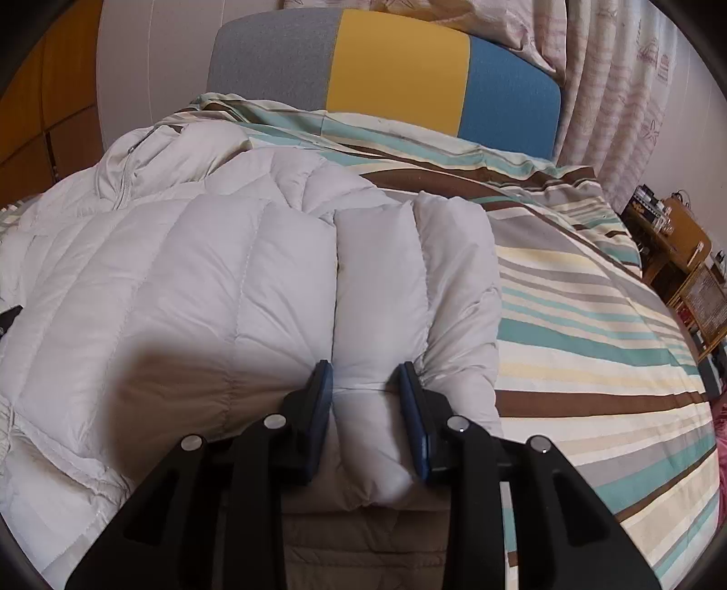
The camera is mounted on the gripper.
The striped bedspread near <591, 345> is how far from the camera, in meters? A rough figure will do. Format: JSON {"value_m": 0.17}
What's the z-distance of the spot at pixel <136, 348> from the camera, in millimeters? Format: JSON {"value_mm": 77}
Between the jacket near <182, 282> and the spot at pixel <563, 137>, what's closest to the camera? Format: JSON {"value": "jacket near <182, 282>"}
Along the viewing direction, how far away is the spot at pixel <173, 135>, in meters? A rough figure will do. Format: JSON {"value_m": 0.17}
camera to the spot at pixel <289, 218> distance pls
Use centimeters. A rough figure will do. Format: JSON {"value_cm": 14}
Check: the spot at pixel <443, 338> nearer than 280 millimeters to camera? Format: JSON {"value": true}
